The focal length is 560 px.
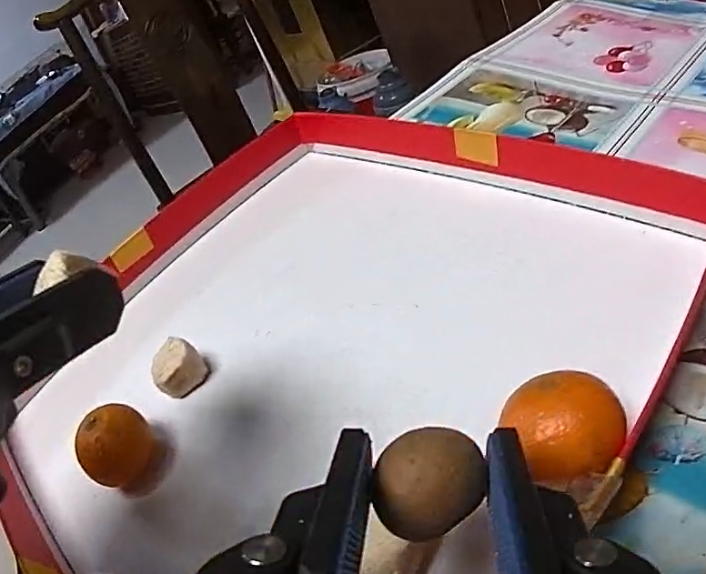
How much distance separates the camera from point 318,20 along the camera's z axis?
6.458 feet

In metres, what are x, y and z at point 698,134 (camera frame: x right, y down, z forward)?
(0.180, -0.084, 0.248)

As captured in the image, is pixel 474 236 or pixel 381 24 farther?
pixel 381 24

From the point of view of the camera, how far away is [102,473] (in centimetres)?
18.2

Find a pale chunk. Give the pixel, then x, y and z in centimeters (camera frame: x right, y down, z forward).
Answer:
(179,367), at (-6.9, 3.1, 21.2)

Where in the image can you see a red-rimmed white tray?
[699, 244]

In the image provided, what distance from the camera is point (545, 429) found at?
131 millimetres

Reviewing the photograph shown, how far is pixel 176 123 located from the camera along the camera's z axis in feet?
11.711

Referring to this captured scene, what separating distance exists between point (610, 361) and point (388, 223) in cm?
13.0

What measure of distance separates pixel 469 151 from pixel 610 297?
10.7 centimetres

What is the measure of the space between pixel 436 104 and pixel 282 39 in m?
1.989

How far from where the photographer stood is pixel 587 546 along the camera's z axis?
73 mm

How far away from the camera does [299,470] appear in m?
0.178

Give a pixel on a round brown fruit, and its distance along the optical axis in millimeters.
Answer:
[430, 480], 110 millimeters

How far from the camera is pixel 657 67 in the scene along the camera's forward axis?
0.314 meters

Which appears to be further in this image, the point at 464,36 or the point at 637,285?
the point at 464,36

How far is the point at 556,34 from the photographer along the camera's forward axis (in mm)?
388

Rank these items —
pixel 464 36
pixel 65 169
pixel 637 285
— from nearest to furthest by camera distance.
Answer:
pixel 637 285, pixel 464 36, pixel 65 169

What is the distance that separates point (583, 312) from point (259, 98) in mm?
2954

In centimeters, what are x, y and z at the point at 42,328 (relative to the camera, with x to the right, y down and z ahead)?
(-7.4, 0.9, 11.8)
